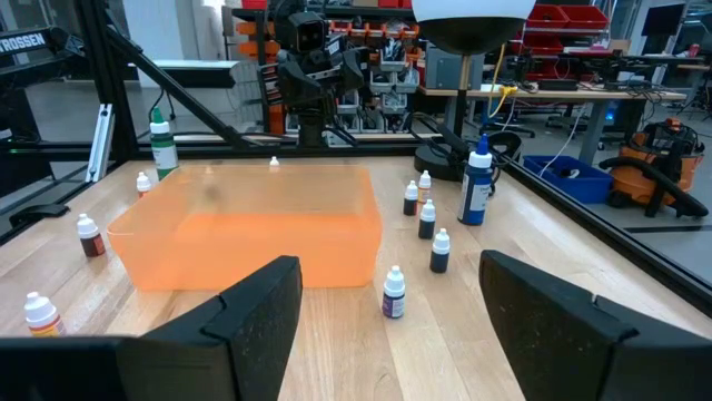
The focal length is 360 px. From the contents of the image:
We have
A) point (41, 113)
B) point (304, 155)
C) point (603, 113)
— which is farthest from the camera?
point (41, 113)

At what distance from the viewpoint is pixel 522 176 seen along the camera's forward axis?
625 mm

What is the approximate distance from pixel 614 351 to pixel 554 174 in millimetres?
2941

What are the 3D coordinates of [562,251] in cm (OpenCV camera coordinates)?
(24.3, 5.7, 42.5)

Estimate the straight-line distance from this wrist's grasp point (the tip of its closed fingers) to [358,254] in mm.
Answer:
221

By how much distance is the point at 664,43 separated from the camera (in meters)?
3.434

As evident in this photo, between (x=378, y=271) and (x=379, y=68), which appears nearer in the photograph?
(x=378, y=271)

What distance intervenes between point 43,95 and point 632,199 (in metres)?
5.974

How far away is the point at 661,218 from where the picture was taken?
2339 millimetres

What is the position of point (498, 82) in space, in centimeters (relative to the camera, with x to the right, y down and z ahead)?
(90.8, -77.3, 231.1)

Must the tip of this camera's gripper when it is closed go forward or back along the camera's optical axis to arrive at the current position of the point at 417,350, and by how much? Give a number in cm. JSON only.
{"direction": "forward", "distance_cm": 17.8}

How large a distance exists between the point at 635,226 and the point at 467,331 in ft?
8.319

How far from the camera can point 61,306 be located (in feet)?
1.059

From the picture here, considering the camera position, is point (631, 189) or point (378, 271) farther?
point (631, 189)

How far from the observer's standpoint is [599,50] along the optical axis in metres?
3.223

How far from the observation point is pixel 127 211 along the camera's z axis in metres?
0.347

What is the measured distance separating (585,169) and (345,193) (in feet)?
8.702

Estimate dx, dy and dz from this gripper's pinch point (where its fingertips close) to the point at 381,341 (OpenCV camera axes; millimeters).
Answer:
(8, 94, 186)

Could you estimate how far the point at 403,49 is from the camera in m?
2.184

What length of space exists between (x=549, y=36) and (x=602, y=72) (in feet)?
2.537

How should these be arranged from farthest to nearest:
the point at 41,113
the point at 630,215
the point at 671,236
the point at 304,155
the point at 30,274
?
the point at 41,113 → the point at 630,215 → the point at 671,236 → the point at 304,155 → the point at 30,274

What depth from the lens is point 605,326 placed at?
6.2cm

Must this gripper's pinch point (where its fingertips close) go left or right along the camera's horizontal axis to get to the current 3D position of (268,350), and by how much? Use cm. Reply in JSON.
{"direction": "left", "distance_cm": 2.9}

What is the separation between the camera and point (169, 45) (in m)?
3.806

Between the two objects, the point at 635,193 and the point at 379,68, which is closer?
the point at 379,68

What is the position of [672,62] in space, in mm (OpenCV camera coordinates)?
(2735, -1219, 3108)

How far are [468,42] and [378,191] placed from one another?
0.914 ft
